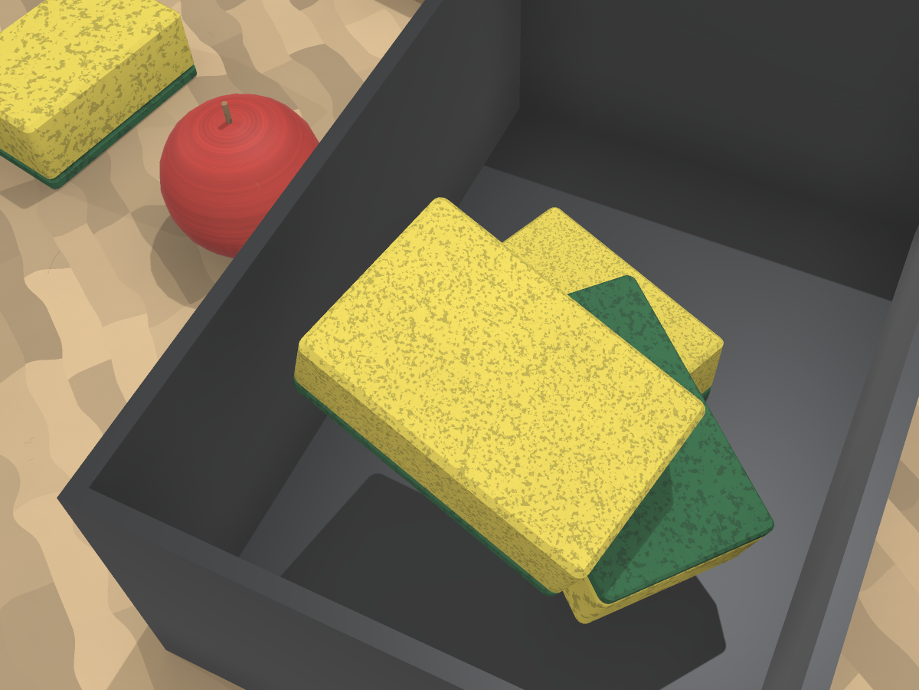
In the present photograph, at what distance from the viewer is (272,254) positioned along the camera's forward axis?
0.361 m

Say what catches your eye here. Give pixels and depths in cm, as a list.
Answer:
- sponge (496, 396): 32.8 cm

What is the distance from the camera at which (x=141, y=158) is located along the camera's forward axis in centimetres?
54.1

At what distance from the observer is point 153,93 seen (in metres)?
0.551

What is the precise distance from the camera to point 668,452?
0.332 metres

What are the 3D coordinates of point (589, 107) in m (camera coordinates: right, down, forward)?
(0.060, -0.109, 0.527)

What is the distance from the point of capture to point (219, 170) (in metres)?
0.455

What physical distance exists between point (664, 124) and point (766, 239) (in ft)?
0.227

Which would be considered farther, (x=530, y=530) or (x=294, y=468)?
(x=294, y=468)

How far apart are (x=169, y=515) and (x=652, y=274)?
233 millimetres

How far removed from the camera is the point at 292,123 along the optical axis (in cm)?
47.2

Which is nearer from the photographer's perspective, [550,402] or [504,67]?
[550,402]

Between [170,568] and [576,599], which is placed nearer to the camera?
[170,568]

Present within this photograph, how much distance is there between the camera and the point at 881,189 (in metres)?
0.487

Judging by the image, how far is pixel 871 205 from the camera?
496 mm

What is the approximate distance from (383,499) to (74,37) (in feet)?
0.883

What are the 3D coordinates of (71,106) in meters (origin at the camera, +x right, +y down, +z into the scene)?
(-0.173, -0.106, 0.512)

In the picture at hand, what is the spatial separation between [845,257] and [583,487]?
227mm
